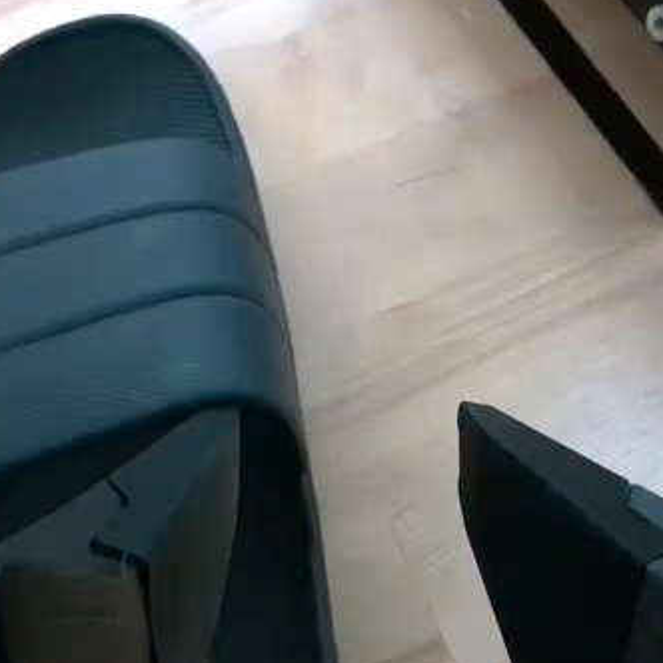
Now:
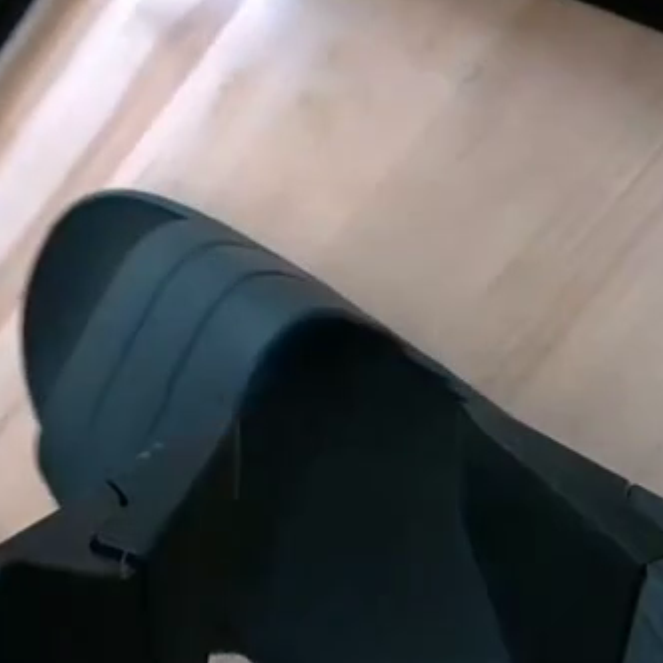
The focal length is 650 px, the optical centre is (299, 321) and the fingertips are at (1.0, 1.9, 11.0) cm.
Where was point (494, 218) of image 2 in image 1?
[417, 251]
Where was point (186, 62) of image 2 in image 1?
out of view
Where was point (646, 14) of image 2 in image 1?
[620, 144]
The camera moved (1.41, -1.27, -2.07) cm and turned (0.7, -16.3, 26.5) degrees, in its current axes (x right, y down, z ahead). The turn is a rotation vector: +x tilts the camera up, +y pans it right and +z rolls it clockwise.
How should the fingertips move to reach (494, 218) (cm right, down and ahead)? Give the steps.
Same point in image 1: (417, 251)
Lens distortion: small
Without the rotation = (417, 251) rotated by (-0.7, 16.3, -26.5) degrees = (569, 159)
Disparity in x = 569 - 494 = 75 px
Pixels from centre = 569 - 299 = 270 px
Depth = (focal length * move right - pixels from centre * move ahead) / disparity = (650 * 1.41 - 270 * (-2.07)) / 75 = (916.5 - (-558.9)) / 75 = 1475.4 / 75 = 19.7 cm
Right of the camera = (x - centre x) * depth / focal length = (494 - 299) * 19.7 / 650 = 5.9 cm
Down from the camera = (y - centre y) * depth / focal length = (218 - 321) * 19.7 / 650 = -3.1 cm
Offset = (right, down, depth) - fingertips = (5.9, -3.1, 19.7) - (1.0, 1.9, 11.0) = (4.9, -5.0, 8.7) cm
Between the fingers? no
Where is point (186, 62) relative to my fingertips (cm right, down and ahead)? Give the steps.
Same point in image 1: out of view, so can't triangulate
Depth ≈ 25.7 cm
Right of the camera = (x - centre x) * depth / focal length = (186 - 299) * 25.7 / 650 = -4.5 cm
Down from the camera = (y - centre y) * depth / focal length = (62 - 321) * 25.7 / 650 = -10.2 cm
Offset = (right, down, depth) - fingertips = (-4.5, -10.2, 25.7) - (1.0, 1.9, 11.0) = (-5.5, -12.1, 14.7) cm
Between the fingers? no
